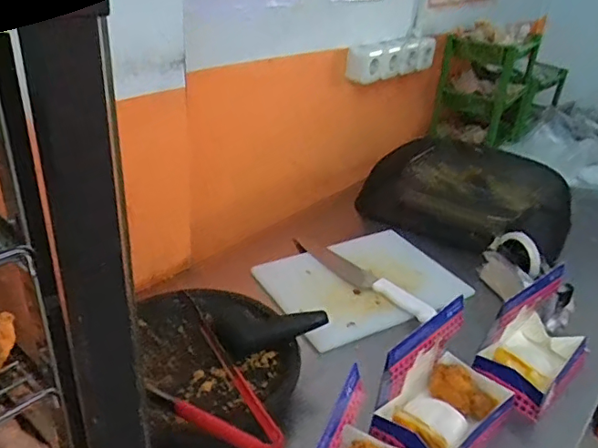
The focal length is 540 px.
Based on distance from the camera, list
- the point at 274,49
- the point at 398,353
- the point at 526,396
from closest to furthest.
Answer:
the point at 398,353 → the point at 526,396 → the point at 274,49

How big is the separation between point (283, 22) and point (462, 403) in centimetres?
81.9

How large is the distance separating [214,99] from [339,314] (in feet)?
1.84

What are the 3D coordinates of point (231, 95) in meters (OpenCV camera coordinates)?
(-0.148, -0.281, 1.178)

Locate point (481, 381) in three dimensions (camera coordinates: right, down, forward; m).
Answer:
(0.260, 0.225, 0.769)

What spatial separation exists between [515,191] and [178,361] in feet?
2.72

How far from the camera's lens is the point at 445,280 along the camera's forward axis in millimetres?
1041

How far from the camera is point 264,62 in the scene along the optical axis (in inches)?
44.74

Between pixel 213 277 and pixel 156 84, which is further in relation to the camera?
pixel 213 277

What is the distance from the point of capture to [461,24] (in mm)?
1350

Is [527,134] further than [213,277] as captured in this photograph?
Yes

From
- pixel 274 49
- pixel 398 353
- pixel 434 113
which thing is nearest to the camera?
pixel 398 353

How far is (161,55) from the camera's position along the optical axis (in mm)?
807

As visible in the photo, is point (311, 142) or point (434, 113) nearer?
point (311, 142)

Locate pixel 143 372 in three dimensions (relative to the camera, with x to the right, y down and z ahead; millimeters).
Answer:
(-214, 205, 746)

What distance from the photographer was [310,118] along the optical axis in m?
1.23

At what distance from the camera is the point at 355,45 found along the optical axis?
1209 mm

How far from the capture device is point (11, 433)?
37.3cm

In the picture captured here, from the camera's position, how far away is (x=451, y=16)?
1326mm

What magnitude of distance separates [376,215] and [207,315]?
0.63m

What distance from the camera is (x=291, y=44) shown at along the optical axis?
1153mm

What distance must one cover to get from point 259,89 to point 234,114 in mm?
80

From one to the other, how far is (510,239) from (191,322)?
573 millimetres
